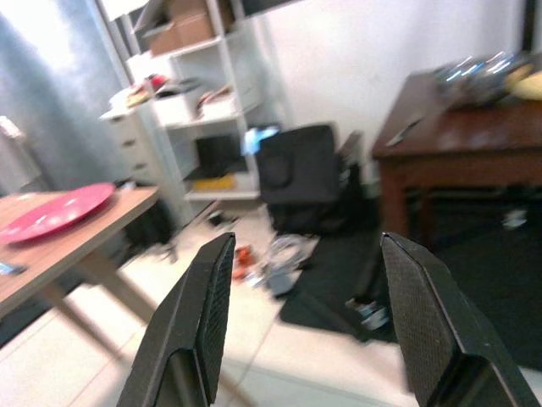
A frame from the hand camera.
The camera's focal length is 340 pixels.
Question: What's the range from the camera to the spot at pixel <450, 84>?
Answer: 650 mm or so.

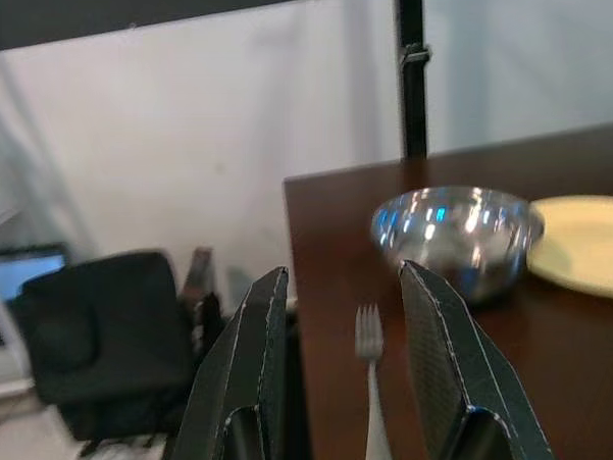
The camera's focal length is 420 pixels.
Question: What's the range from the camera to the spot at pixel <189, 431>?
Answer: 65 mm or so.

